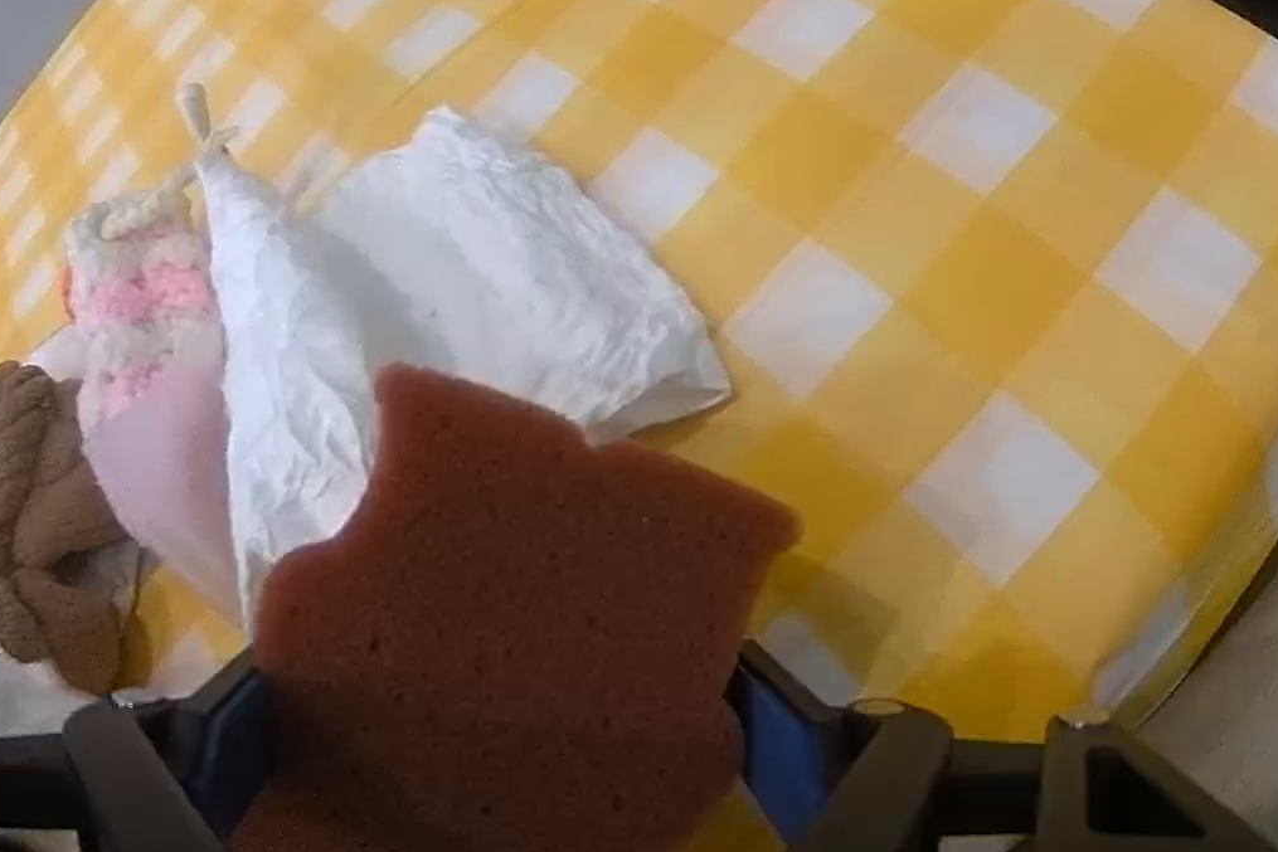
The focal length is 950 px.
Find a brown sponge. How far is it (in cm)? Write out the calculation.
Position in the image: (526, 582)
Edges: (257, 625), (741, 745)
Size in pixels = sqrt((741 - 257)**2 + (745 - 625)**2) = 499 px
Real size ~ 6.4 cm
Distance from the camera = focal length * real size / size in pixels = 950 * 6.4 / 499 = 12.2 cm
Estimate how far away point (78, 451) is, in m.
0.282
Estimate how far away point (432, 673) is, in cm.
11.5
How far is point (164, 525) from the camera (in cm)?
20.5
